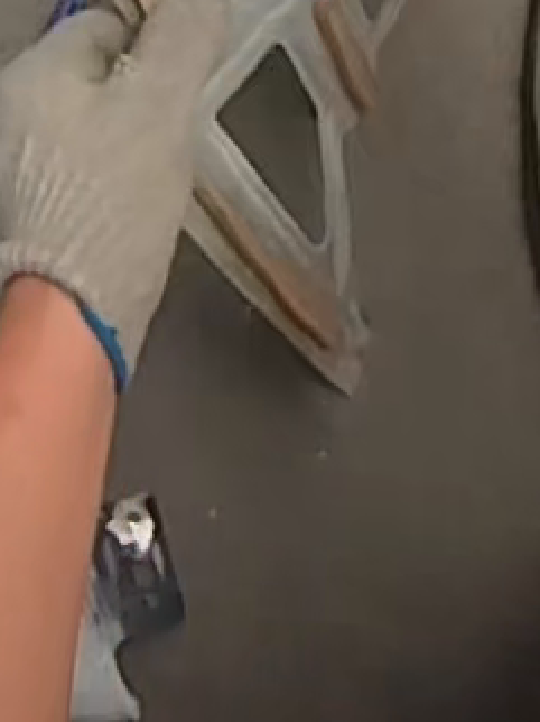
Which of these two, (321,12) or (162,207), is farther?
(321,12)

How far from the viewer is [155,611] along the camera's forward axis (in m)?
0.613

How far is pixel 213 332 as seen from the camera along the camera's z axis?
0.599m

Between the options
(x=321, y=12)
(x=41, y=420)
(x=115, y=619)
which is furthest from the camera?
(x=115, y=619)

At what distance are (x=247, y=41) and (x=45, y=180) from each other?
98 millimetres

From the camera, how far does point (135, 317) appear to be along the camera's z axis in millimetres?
430

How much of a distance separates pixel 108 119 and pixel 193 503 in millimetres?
241

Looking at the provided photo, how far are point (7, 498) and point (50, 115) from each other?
0.123 m

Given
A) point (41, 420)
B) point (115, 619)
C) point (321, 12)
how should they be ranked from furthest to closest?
point (115, 619), point (321, 12), point (41, 420)

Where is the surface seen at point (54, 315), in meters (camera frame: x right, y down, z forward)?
(-0.066, -0.014, 0.405)

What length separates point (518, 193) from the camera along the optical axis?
1.924ft

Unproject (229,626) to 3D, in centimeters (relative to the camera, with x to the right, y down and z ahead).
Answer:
(-1.9, 11.9, 62.6)

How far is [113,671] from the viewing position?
59.2 centimetres

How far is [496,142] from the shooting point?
58.1 centimetres

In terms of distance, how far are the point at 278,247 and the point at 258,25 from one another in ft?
0.277

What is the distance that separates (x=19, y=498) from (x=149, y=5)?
6.97 inches

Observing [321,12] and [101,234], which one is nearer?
[101,234]

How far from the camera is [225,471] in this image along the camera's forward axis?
615 millimetres

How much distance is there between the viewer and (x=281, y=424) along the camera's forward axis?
0.615 m

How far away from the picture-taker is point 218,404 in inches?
23.91

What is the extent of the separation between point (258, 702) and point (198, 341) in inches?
6.60

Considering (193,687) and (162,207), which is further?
(193,687)

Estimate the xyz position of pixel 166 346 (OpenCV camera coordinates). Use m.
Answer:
(-0.046, -0.007, 0.595)
